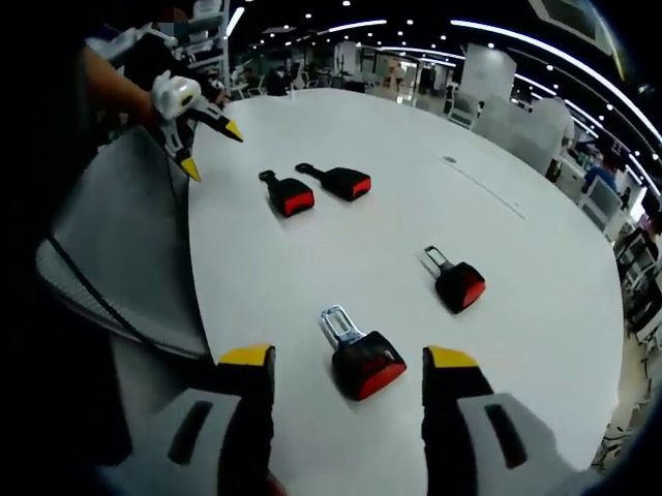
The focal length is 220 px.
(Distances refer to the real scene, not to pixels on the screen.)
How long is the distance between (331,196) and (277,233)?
11.0 cm

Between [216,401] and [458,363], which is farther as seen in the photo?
[458,363]

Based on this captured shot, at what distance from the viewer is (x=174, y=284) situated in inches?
8.56

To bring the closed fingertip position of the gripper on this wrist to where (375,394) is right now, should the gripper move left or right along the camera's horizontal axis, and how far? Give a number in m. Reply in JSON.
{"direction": "right", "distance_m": 0.028}

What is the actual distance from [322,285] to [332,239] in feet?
0.233

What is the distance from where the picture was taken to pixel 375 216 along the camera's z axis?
1.026 feet

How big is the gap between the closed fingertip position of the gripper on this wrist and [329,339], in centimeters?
7.2

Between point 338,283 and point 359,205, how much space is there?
0.477 feet

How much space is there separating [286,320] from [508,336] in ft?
0.841

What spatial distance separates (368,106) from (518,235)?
93.3 cm

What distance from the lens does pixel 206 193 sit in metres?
0.350

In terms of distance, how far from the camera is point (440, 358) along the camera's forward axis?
82mm

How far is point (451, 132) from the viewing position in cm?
73.1

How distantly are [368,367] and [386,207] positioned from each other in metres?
0.245

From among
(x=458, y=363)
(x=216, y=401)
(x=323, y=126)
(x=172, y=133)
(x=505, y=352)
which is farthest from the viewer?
(x=323, y=126)

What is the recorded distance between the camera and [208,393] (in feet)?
0.183

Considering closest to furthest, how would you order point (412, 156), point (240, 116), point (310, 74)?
point (412, 156)
point (240, 116)
point (310, 74)

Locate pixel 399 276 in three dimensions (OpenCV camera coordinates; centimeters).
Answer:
(7.0, 2.7, 24.4)

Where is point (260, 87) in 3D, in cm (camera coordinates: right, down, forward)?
(-165.9, -351.4, 342.4)

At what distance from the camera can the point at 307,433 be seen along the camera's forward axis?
0.134 meters

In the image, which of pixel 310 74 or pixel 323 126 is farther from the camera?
pixel 310 74

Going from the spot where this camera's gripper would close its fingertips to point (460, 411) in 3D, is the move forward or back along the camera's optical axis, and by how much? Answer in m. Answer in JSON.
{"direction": "back", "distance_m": 0.080}

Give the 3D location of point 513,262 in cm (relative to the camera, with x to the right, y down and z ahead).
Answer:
(27.6, 1.5, 26.5)

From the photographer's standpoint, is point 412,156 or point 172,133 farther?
point 412,156

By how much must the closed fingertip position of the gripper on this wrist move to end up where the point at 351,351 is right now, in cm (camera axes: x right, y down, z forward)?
(0.6, 1.7, 3.8)

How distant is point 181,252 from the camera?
274 mm

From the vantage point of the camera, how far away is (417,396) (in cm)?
15.6
